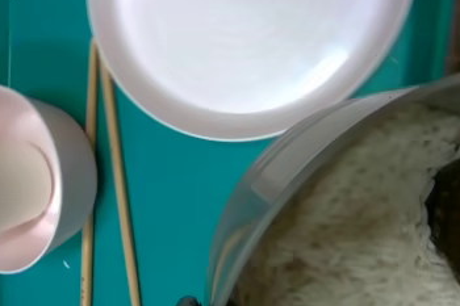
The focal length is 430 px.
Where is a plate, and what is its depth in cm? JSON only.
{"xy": [249, 20], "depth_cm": 25.0}
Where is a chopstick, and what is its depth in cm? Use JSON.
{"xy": [111, 112], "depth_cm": 28.8}
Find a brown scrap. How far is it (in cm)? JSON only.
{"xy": [455, 204], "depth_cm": 11.0}
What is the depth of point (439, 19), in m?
0.21
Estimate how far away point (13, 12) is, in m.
0.31
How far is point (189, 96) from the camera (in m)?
0.27
